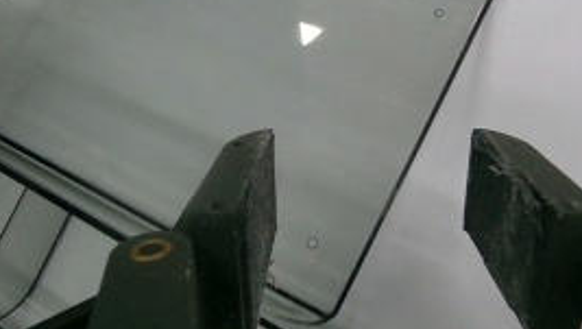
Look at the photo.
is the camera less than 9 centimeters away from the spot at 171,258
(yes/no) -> Yes.
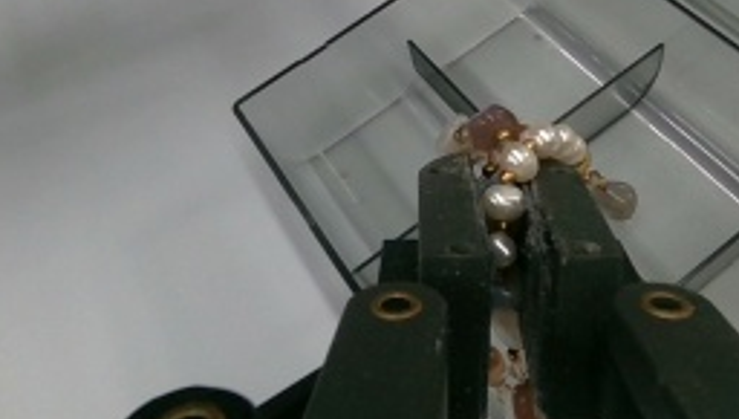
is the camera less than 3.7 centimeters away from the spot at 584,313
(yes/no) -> No.
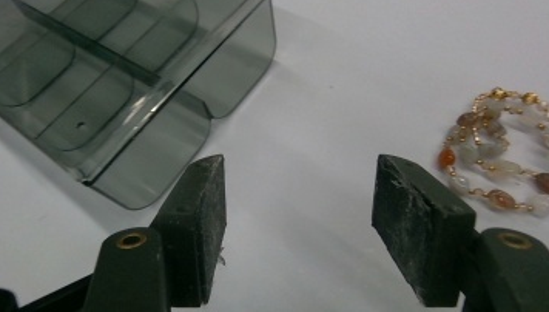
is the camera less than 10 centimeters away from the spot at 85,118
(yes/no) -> No.
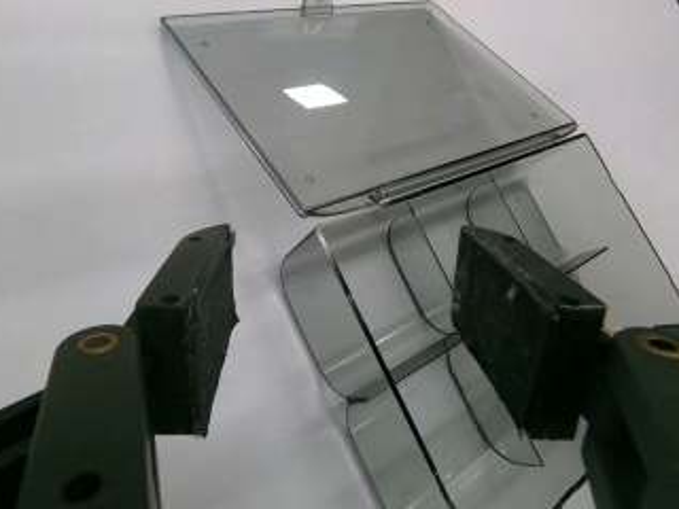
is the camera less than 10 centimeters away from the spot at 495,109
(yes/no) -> No.
